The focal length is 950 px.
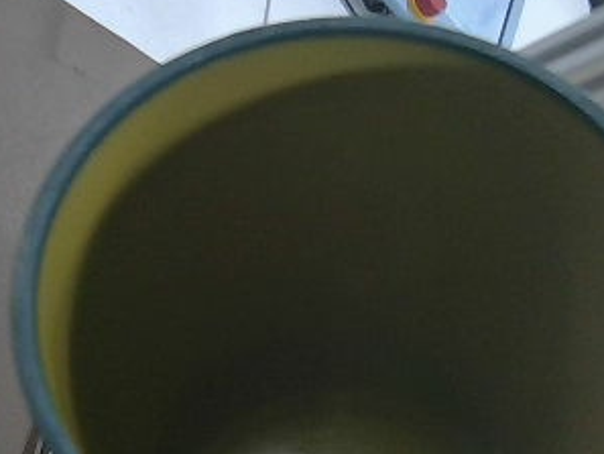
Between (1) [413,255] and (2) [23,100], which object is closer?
(1) [413,255]

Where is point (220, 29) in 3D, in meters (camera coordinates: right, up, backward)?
(-0.062, 0.150, -0.725)

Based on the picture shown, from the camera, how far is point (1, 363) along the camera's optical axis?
15.81 inches

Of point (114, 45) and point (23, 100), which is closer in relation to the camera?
point (23, 100)

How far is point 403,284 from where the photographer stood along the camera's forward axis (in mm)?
153

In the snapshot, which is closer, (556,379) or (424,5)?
(556,379)

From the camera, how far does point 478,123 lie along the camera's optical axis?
12.4 centimetres

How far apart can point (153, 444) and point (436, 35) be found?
88 mm

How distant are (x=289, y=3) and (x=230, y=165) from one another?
27.02 inches

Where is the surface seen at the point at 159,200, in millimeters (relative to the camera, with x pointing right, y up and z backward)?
(-19, 4, -128)

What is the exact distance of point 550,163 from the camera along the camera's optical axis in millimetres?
121

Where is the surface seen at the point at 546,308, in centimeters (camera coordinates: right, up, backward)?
(3.5, -1.2, -13.5)

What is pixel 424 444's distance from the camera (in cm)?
17.2

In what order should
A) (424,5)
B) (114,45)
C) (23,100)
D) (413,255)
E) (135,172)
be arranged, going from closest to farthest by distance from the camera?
(135,172)
(413,255)
(23,100)
(114,45)
(424,5)

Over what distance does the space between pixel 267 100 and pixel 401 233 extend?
0.108 feet

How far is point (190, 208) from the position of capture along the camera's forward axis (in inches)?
5.27

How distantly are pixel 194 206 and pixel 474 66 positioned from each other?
0.142 ft

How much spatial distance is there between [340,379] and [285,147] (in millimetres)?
58

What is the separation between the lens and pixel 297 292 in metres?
0.158

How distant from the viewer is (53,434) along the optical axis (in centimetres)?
8.9

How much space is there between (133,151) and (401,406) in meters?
0.081

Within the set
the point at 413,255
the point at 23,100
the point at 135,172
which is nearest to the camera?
the point at 135,172

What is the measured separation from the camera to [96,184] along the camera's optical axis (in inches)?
4.38
